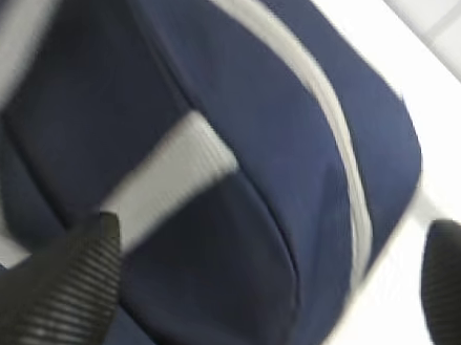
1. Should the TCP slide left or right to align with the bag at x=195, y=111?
left
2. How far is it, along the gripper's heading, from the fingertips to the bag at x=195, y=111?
about 0.05 m
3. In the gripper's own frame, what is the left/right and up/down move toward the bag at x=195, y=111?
left 0.03 m, up 0.02 m
